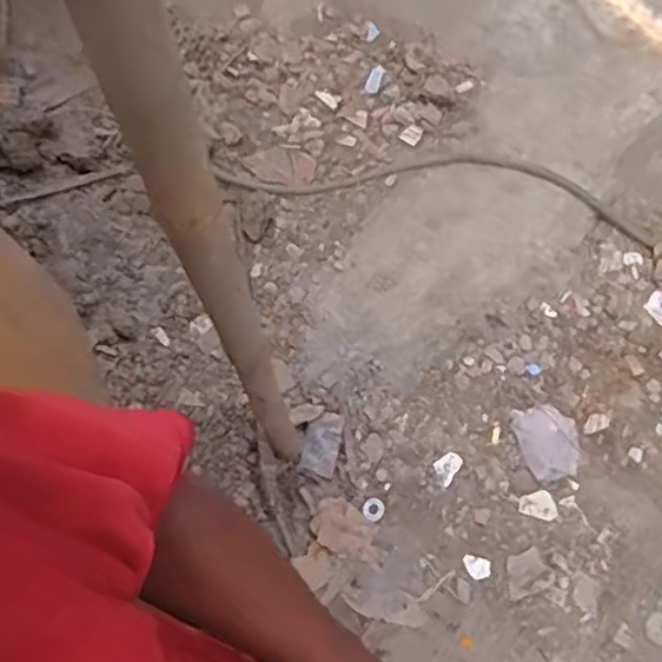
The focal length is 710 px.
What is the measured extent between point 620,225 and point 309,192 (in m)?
0.81

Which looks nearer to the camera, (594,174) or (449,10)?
(594,174)

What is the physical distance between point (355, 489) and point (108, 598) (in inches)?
53.55

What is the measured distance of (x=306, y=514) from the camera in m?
1.57

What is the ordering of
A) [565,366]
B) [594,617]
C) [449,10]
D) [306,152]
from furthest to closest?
[449,10] > [306,152] > [565,366] > [594,617]

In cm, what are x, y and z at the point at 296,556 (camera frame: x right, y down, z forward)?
(-7.5, 48.9, 151.7)

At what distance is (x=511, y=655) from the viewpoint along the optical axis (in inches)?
58.44

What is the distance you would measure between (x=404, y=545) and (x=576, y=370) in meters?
0.60

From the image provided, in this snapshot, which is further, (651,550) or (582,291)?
(582,291)

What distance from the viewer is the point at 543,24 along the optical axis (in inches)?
79.76

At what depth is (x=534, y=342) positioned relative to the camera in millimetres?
1729

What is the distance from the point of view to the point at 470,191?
1824 mm

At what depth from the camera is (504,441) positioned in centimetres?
166.6

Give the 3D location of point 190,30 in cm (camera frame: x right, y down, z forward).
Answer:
(-40.5, -86.5, 205.7)

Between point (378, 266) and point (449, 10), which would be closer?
point (378, 266)

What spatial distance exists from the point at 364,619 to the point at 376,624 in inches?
1.08

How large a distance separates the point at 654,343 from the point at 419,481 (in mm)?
686

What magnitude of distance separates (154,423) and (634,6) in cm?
207.9

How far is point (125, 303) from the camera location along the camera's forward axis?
167.2 centimetres

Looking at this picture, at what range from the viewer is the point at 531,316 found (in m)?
1.74

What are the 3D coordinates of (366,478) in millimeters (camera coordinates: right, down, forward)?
(82, 340, 1613)

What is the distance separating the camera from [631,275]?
1816 mm

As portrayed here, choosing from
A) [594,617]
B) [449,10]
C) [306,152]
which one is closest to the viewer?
[594,617]
